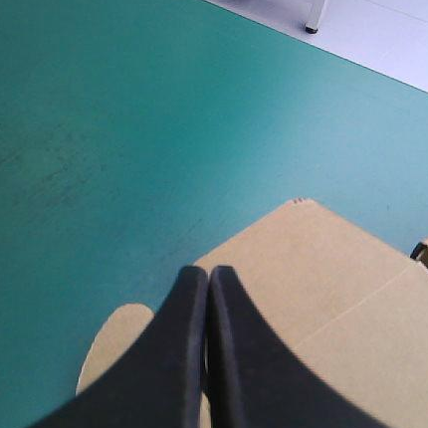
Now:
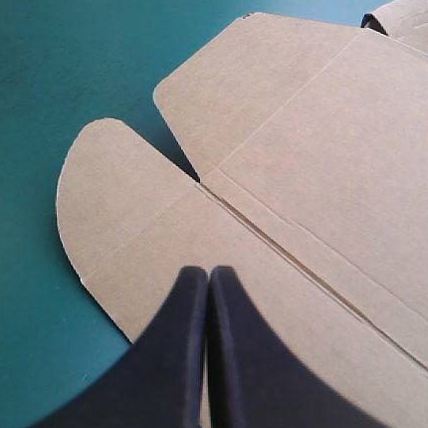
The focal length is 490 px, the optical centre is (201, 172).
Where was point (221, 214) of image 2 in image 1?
out of view
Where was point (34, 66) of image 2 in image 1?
[89, 180]
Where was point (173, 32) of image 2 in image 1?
[232, 145]
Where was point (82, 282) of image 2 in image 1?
out of view
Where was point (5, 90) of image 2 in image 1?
[58, 211]
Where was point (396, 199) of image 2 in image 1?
out of view
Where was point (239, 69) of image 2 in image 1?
[277, 270]
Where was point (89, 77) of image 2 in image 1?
[138, 202]
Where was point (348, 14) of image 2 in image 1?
[423, 139]
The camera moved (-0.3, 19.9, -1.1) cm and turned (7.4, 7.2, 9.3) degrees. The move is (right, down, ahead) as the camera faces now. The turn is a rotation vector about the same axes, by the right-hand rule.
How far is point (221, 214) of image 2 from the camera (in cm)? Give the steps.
Match in image 1: out of view, so can't triangulate
Estimated depth ≈ 31.6 cm
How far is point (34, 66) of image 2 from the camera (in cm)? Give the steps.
Match in image 1: (89, 180)
Lens distortion: small
With the camera's turn undone = (89, 180) rotated by (-7.4, -7.2, -9.3) degrees = (28, 269)
Shift in y = 269 − 66 = 203 px
Pixels from centre = 269 − 172 = 97 px
Depth = (focal length × move down − pixels from centre × move ahead) / shift = (490 × 19.9 − 97 × (-1.1)) / 203 = (9751 − (-106.7)) / 203 = 9857.7 / 203 = 48.6 cm
